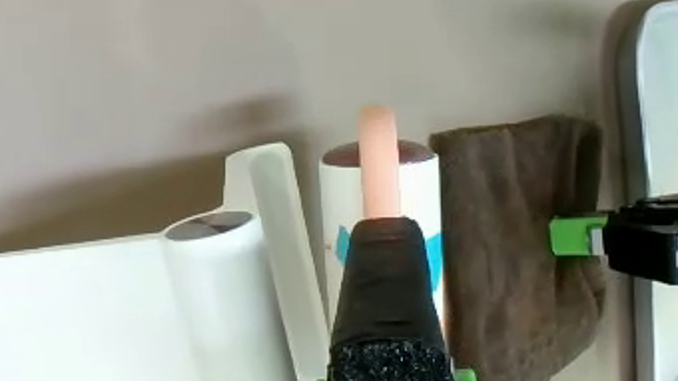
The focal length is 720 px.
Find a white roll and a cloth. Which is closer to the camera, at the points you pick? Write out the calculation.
White roll: at (218, 252), depth ≈ 17.2 cm
Cloth: at (523, 306), depth ≈ 41.1 cm
Compare the depths: 17.2 < 41.1
Answer: white roll
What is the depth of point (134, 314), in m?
0.195
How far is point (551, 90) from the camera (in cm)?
43.4
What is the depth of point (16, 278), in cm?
20.0
